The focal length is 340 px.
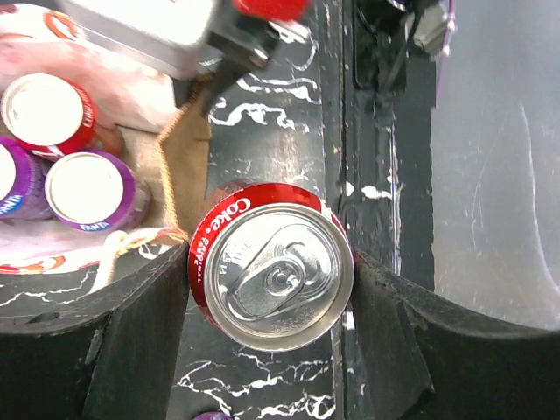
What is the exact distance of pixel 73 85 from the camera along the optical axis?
0.27 metres

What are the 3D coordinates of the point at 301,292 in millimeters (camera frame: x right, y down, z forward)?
(10, 29, 123)

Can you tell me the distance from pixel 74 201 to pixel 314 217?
21.2 cm

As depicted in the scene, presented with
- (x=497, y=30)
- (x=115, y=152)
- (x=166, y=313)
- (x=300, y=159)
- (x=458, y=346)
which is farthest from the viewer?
(x=497, y=30)

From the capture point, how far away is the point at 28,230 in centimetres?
30.0

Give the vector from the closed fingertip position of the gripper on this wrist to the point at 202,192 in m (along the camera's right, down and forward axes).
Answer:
(-0.074, -0.040, 0.218)

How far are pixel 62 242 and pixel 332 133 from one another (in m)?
0.31

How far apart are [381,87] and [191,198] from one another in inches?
11.18

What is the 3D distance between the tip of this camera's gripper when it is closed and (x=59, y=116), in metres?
0.21

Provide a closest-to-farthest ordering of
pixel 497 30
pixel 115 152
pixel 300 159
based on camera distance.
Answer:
pixel 115 152 < pixel 300 159 < pixel 497 30

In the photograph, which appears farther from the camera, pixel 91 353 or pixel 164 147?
pixel 164 147

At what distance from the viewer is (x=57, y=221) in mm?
339

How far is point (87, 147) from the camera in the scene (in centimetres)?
28.1

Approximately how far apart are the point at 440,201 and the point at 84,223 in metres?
0.41

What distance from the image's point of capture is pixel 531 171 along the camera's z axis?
0.48 meters

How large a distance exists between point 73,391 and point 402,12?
0.45 m

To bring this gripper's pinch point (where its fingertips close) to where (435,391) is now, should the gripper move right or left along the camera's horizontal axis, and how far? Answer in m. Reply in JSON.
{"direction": "right", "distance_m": 0.035}

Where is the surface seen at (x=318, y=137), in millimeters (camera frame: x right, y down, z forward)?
(55, -90, 417)

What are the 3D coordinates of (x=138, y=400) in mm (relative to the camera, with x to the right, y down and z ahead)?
(-37, 52, 93)

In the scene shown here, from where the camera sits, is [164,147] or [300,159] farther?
[300,159]

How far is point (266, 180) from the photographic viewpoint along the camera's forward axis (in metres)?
0.40

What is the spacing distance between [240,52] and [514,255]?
48.1 cm

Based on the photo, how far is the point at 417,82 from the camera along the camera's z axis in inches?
17.55

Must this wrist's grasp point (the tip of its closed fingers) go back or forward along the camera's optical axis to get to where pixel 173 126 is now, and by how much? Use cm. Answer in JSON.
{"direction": "forward", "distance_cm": 9.5}

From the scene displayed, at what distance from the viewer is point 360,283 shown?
0.428 feet

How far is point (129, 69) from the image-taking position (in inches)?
10.98

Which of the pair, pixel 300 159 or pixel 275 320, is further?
pixel 300 159
